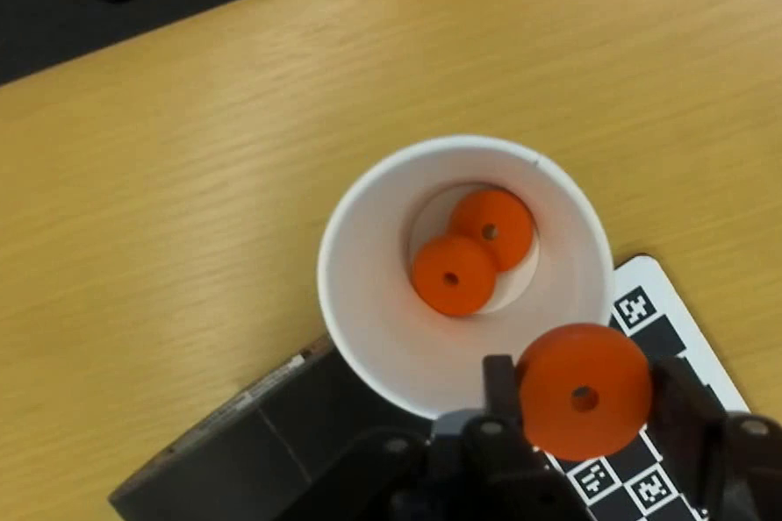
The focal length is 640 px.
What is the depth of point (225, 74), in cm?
28.7
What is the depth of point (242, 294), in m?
0.308
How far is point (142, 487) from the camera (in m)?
0.205
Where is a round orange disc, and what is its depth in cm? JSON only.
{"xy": [585, 363], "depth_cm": 16.1}
